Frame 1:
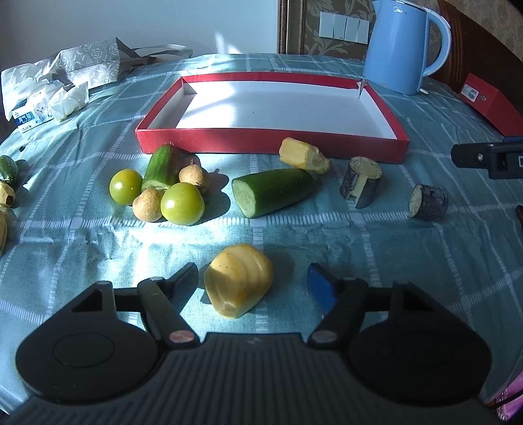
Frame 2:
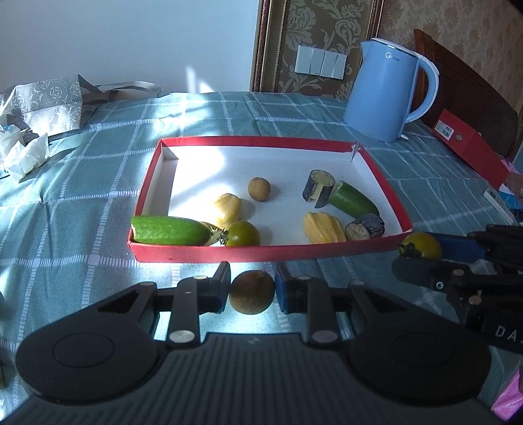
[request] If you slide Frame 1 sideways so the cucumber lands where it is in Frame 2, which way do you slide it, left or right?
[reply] left
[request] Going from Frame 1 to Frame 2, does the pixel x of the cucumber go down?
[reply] yes
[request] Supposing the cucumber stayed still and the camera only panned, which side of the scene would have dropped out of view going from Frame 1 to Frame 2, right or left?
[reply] left
